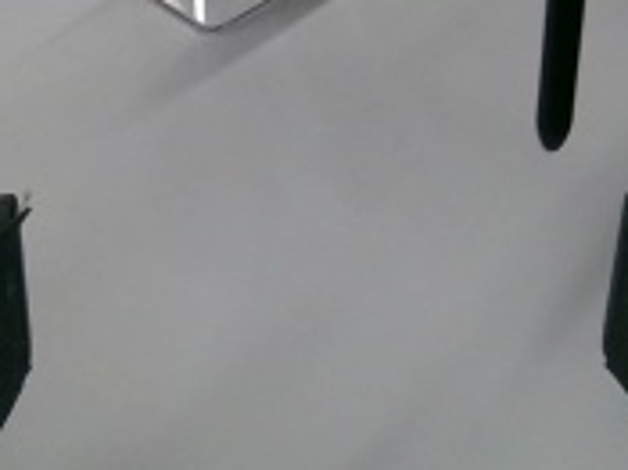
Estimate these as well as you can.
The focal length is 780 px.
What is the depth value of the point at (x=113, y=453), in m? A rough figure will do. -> approximately 0.20 m
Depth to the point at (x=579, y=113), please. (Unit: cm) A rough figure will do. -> approximately 30 cm
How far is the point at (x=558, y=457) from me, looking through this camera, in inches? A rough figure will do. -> approximately 8 in
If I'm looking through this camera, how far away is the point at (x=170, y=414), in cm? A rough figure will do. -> approximately 21 cm
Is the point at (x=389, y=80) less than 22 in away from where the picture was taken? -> yes
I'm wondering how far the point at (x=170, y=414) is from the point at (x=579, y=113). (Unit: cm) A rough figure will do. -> approximately 19 cm
